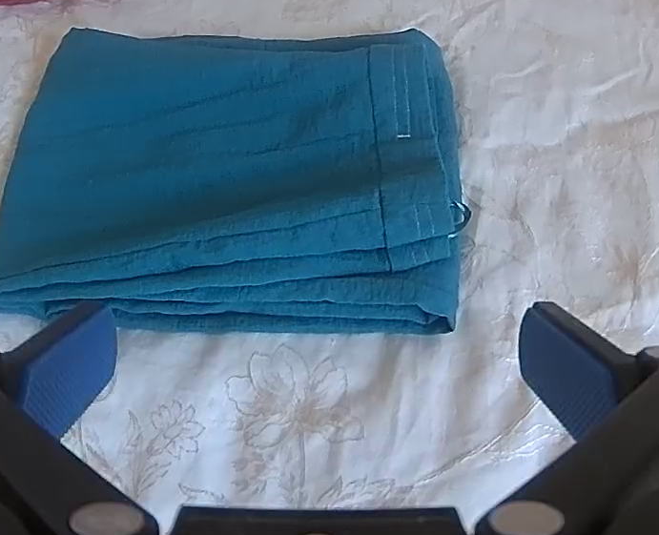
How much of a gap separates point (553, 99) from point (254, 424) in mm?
307

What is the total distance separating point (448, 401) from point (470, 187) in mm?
148

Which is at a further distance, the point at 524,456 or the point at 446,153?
the point at 446,153

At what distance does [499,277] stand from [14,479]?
382 millimetres

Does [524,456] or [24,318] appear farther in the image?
[24,318]

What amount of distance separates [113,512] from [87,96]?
18.98 inches

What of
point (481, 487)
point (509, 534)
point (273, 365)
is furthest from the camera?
point (273, 365)

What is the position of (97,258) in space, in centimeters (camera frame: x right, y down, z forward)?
(-14.0, -0.3, 41.4)

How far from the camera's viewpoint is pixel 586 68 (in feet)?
1.635

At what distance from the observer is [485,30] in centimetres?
52.8

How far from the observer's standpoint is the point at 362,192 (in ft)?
1.332

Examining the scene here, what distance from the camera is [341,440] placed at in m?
0.381

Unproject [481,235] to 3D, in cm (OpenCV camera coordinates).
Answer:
(9.5, -1.9, 44.0)

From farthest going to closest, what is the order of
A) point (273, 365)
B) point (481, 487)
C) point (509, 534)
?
point (273, 365) > point (481, 487) > point (509, 534)

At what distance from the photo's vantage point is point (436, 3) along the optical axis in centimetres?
54.9

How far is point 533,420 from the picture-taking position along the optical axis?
0.374m

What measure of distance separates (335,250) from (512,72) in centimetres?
21.6

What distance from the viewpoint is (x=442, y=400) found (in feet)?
1.265

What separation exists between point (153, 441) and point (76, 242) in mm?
137

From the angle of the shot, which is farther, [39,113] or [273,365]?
[39,113]

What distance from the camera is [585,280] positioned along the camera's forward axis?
16.39 inches

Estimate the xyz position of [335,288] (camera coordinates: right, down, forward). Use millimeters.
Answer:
(3, 12, 399)

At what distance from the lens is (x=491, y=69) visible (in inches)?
19.91
